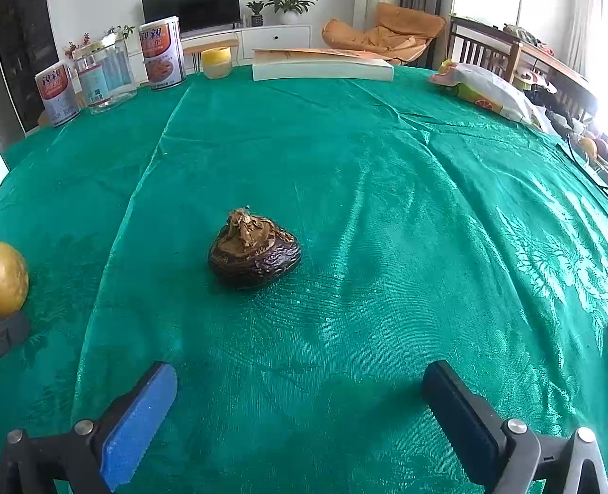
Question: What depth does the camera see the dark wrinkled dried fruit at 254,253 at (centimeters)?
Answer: The distance between the lens and the dark wrinkled dried fruit at 254,253 is 11.7 cm.

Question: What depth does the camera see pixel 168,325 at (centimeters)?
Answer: The distance between the lens and pixel 168,325 is 12.1 cm.

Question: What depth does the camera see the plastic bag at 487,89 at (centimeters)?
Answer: The distance between the lens and the plastic bag at 487,89 is 31.8 cm.

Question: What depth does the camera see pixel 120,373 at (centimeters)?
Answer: The distance between the lens and pixel 120,373 is 10.3 cm.

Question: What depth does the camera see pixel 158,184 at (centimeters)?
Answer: The distance between the lens and pixel 158,184 is 19.5 cm.

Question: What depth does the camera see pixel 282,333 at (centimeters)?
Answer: The distance between the lens and pixel 282,333 is 12.0 cm.

